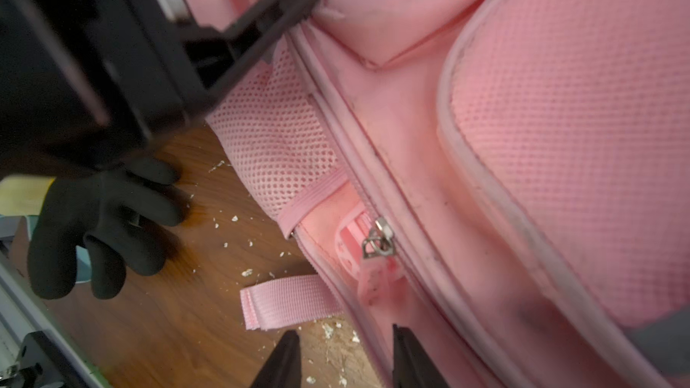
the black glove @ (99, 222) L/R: left
